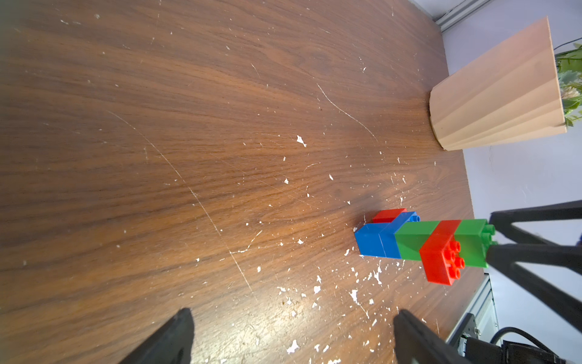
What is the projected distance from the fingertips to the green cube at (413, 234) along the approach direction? 4.8 in
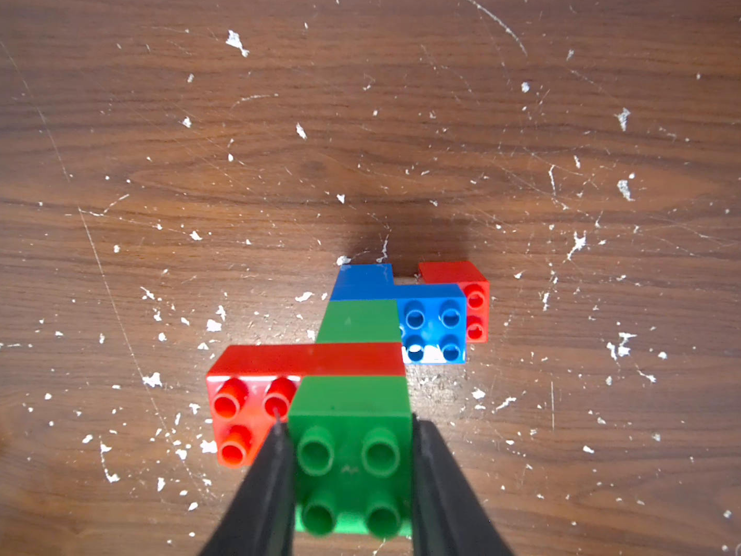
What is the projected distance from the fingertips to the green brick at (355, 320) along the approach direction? 1.9 in
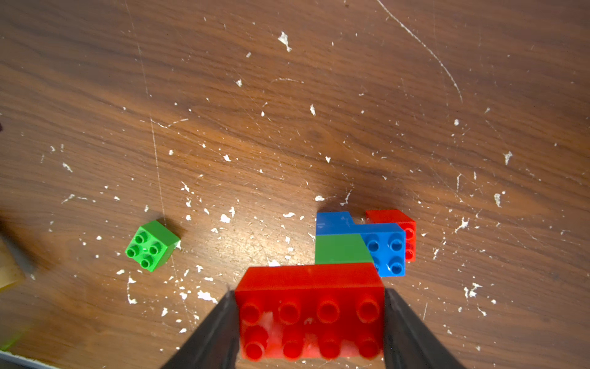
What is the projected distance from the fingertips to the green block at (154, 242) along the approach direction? 3.5 in
